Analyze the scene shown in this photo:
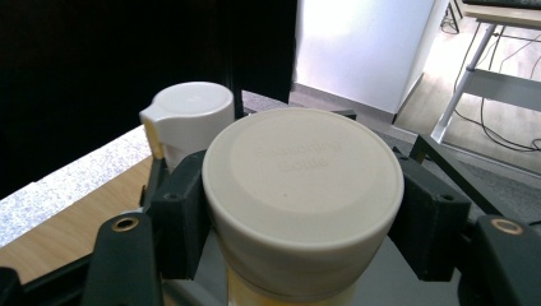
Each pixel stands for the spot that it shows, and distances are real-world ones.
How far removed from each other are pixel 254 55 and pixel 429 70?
1974 millimetres

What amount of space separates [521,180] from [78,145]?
2.09 metres

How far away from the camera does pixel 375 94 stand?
1.86m

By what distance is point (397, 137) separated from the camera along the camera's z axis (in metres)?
1.80

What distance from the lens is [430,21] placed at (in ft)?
5.27

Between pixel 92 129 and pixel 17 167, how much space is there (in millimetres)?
261

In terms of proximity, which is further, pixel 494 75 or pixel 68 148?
pixel 494 75

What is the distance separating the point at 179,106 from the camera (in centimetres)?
19.4

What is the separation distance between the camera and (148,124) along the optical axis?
0.19 metres

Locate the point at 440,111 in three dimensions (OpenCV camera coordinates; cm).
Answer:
(124.7, -30.1, 201.4)

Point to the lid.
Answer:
(304, 172)

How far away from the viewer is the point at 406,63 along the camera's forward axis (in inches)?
66.29

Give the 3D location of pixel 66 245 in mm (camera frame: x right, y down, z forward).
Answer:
(-265, 121, 360)

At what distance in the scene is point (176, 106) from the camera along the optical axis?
193mm

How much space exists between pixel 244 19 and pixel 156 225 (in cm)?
143.9

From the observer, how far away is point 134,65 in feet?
3.69

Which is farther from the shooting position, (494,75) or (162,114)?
(494,75)

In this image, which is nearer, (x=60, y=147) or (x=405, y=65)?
(x=60, y=147)
